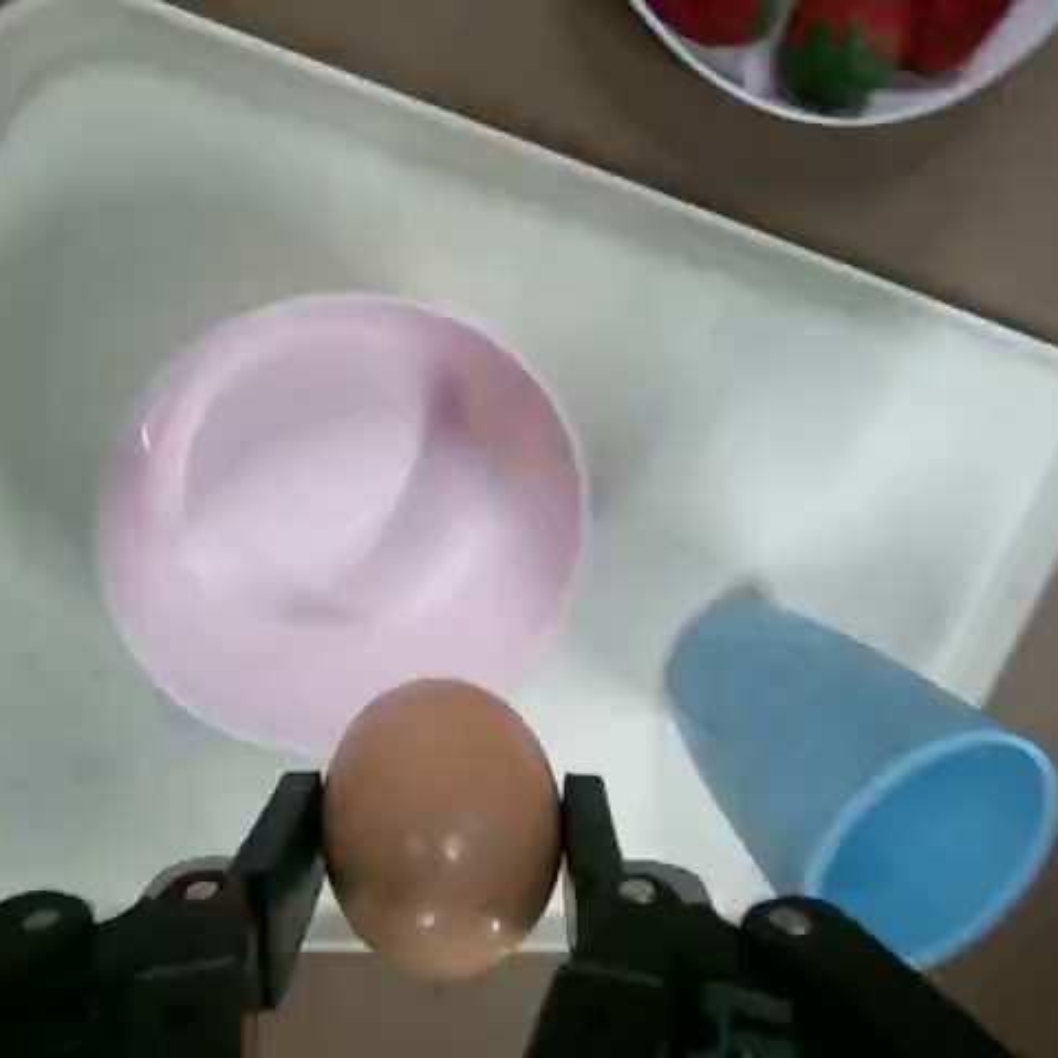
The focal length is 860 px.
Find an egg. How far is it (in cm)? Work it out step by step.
Location: (439, 823)
Opposite edges: (441, 679), (441, 981)
Size in the image = 981 - 679 = 302 px
Real size ≈ 4.8 cm
Distance from the camera = focal length · real size / size in the image = 860 · 4.8 / 302 = 13.7 cm
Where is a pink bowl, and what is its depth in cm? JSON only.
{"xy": [338, 541], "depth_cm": 23.6}
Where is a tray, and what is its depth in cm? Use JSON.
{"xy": [818, 422], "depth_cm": 29.2}
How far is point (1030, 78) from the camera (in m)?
0.269
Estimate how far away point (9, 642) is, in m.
0.236
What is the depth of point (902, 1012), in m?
0.085
